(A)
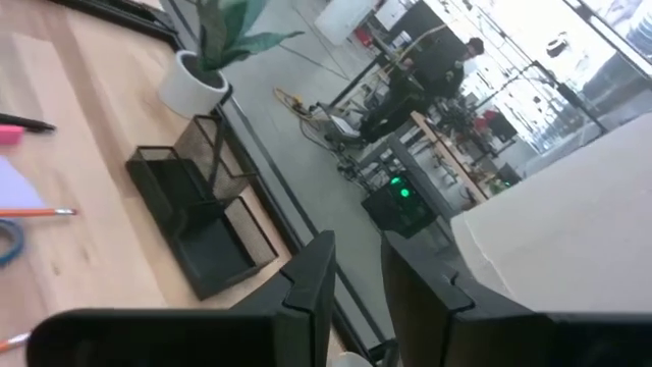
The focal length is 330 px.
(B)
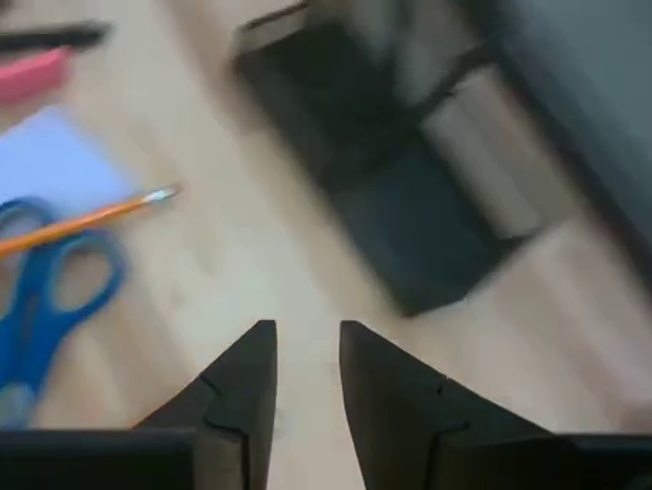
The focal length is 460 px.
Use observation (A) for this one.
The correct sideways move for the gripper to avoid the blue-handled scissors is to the right.
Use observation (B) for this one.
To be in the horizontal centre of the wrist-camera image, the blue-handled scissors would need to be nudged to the right.
